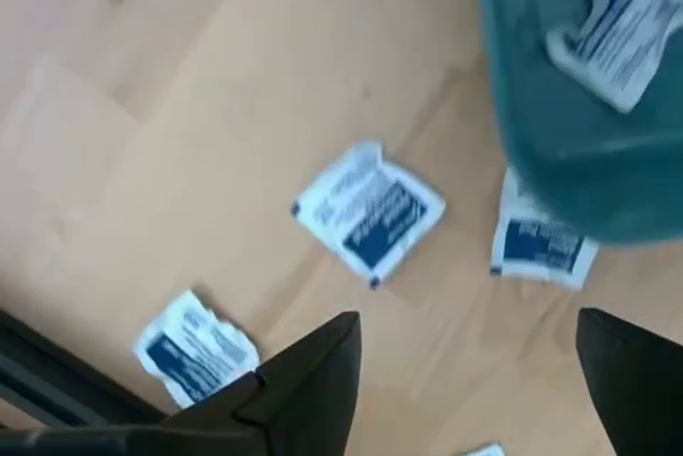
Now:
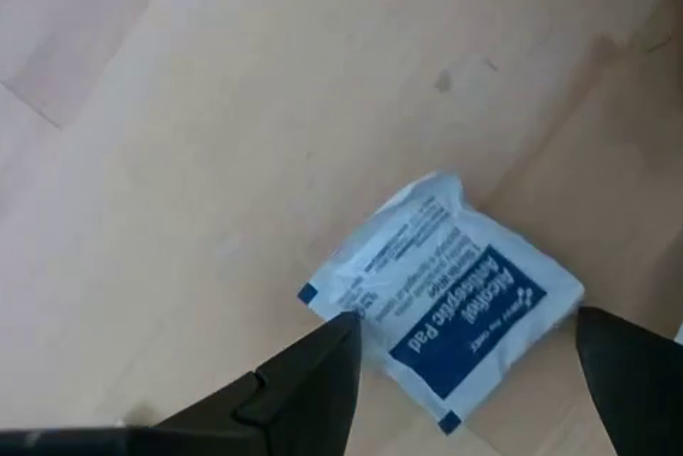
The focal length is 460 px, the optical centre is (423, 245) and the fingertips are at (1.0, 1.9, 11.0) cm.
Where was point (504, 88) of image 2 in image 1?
[400, 94]
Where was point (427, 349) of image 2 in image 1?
[363, 241]
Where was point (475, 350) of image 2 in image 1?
[389, 242]
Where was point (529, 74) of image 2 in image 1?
[413, 87]
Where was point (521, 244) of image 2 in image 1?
[413, 180]
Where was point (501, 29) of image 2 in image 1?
[395, 61]
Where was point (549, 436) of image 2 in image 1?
[433, 291]
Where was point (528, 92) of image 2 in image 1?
[413, 97]
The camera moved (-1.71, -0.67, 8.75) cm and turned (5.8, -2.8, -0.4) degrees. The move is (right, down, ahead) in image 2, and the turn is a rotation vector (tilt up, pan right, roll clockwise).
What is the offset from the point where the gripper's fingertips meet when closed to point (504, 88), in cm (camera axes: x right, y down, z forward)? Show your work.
Match in image 1: (400, 94)
Lens distortion: small
Without the rotation = (400, 94) rotated by (-5.8, 2.8, 0.4) degrees = (424, 144)
Shift in x = 424 - 504 = -80 px
Pixels from centre = 424 - 423 = 1 px
Depth = (focal length × move right - pixels from centre × move ahead) / shift = (460 × (-1.71) - 1 × 8.75) / (-80) = (-786.6 - 8.75) / (-80) = -795.35 / (-80) = 9.9 cm
Right of the camera = (x - centre x) × depth / focal length = (504 - 423) × 9.9 / 460 = 1.7 cm
Down from the camera = (y - centre y) × depth / focal length = (88 - 245) × 9.9 / 460 = -3.4 cm
Offset = (right, down, depth) - fingertips = (1.7, -3.4, 9.9) - (1.0, 1.9, 11.0) = (0.7, -5.3, -1.1) cm
Would the fingertips close on that exact spot? no
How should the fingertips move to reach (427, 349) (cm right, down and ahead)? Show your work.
Match in image 1: (363, 241)
Lens distortion: small
Without the rotation = (363, 241) rotated by (-5.8, 2.8, 0.4) degrees = (385, 287)
Shift in y = 287 - 349 = -62 px
Pixels from centre = 287 - 245 = 42 px
Depth = (focal length × move down - pixels from centre × move ahead) / shift = (460 × (-0.67) - 42 × 8.75) / (-62) = (-308.2 - 367.5) / (-62) = -675.7 / (-62) = 10.9 cm
Right of the camera = (x - centre x) × depth / focal length = (427 - 423) × 10.9 / 460 = 0.1 cm
Down from the camera = (y - centre y) × depth / focal length = (349 - 245) × 10.9 / 460 = 2.5 cm
Offset = (right, down, depth) - fingertips = (0.1, 2.5, 10.9) - (1.0, 1.9, 11.0) = (-0.9, 0.6, -0.1) cm
Would the fingertips close on that exact spot? yes
